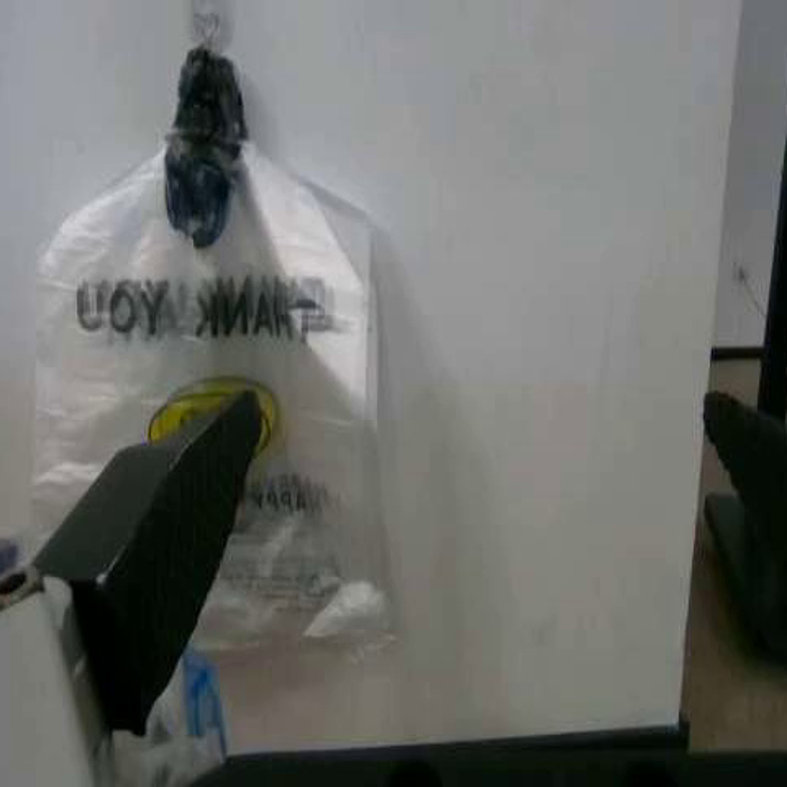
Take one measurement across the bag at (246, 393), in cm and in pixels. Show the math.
Actual size ~ 31.1 cm
Opposite edges: (36, 401), (374, 389)
Size in the image = sqrt((374 - 36)**2 + (401 - 389)**2) = 338 px
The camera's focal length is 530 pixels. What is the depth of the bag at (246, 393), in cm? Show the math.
Depth = focal length * actual size / size in the image = 530 * 31.1 / 338 = 48.8 cm
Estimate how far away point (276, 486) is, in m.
0.528
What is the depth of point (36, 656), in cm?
6.1
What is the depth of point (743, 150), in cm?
226.2
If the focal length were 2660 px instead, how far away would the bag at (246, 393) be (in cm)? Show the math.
Depth = focal length * actual size / size in the image = 2660 * 31.1 / 338 = 244.8 cm
